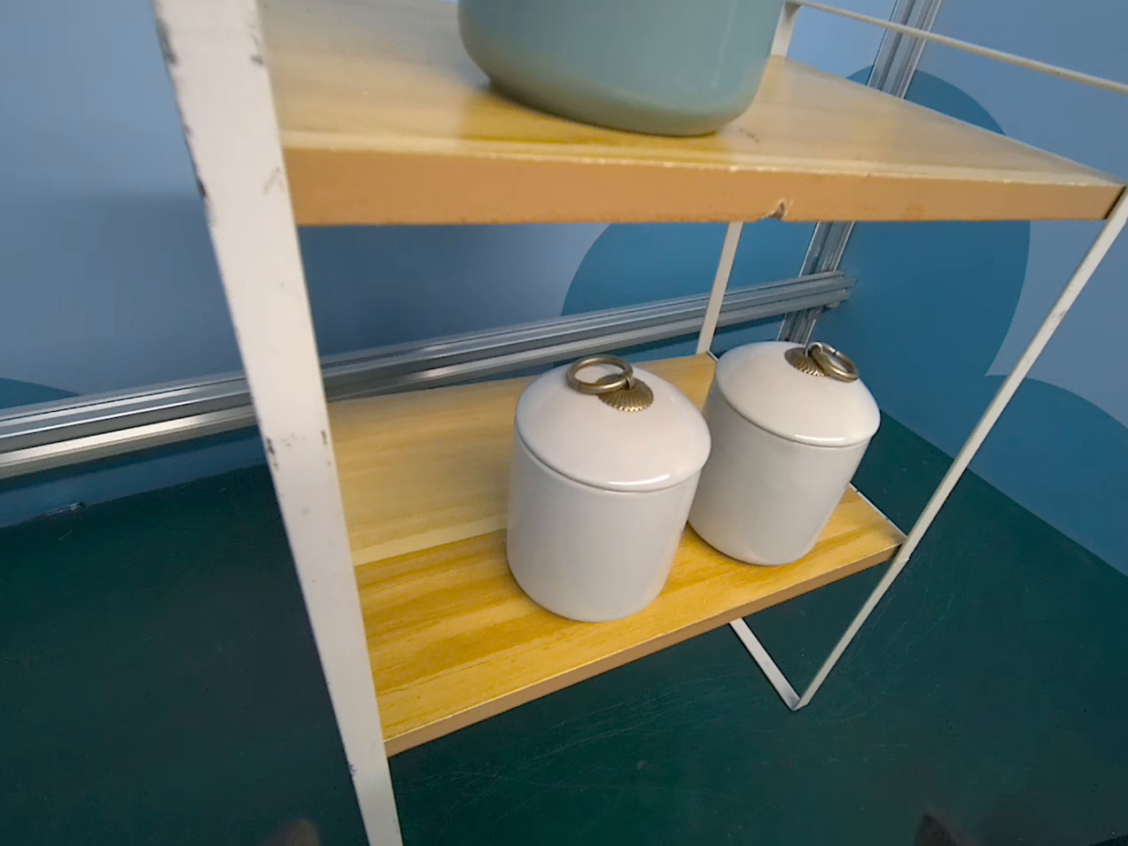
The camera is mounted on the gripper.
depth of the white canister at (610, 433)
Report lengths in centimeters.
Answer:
Depth: 20.3 cm.
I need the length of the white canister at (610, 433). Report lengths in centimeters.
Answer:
9.4 cm end to end.
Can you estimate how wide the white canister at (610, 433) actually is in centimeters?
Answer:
roughly 6.6 cm
